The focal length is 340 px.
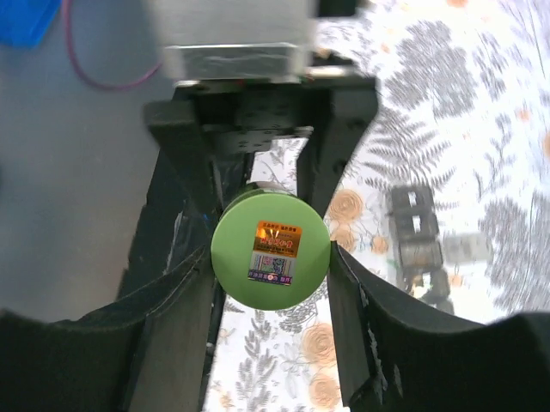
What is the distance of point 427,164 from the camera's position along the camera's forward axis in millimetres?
375

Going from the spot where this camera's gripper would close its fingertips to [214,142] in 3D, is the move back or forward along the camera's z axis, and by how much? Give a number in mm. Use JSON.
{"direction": "forward", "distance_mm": 56}

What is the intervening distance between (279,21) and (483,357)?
82 millimetres

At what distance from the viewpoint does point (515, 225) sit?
337 millimetres

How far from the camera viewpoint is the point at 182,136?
0.14m

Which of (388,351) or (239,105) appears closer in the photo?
(388,351)

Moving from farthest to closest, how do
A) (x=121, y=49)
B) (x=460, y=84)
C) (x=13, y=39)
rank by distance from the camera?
(x=13, y=39) > (x=121, y=49) > (x=460, y=84)

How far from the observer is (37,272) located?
42.0 centimetres

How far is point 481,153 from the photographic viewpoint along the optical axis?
1.207ft

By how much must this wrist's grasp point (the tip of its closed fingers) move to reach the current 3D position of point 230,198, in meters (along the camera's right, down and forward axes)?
(-0.052, -0.032, 0.256)

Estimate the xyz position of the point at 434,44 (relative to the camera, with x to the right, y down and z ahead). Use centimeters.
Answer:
(20.3, -21.2, 42.7)

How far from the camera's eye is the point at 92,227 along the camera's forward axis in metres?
0.43

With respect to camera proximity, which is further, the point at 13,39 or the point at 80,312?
the point at 13,39

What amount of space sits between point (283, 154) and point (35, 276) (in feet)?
1.13

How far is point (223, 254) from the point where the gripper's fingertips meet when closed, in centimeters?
2.4

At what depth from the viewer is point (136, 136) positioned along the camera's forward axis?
46.3 centimetres

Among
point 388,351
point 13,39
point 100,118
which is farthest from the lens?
point 13,39

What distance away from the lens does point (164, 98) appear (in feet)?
1.56

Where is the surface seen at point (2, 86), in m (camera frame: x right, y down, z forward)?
(-0.451, -0.204, 0.552)

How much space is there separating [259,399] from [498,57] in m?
0.47

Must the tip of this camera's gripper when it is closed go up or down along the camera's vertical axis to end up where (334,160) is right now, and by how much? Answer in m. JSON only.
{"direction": "up", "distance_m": 0.044}

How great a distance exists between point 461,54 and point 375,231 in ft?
0.84

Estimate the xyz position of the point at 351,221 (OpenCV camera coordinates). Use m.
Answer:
(0.082, 0.012, 0.368)

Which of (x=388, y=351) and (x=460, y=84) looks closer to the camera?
(x=388, y=351)

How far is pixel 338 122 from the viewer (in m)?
0.15

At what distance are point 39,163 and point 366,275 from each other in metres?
0.53

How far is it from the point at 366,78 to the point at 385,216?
0.24 metres
